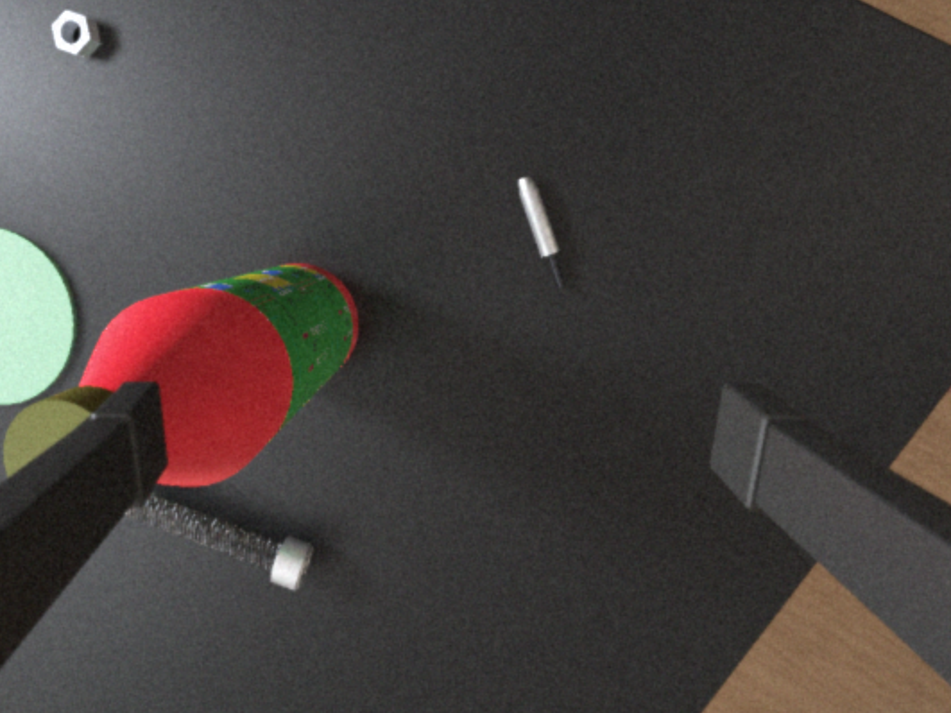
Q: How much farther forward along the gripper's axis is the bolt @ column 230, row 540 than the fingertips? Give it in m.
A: About 0.177 m.
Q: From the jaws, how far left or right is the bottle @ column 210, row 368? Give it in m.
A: Left 0.062 m.
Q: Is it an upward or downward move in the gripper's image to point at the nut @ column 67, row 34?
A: Up.
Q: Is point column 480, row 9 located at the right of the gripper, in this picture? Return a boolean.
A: True
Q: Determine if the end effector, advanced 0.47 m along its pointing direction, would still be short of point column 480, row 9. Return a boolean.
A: False
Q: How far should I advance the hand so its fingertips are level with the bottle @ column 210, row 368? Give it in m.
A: About 0.057 m.
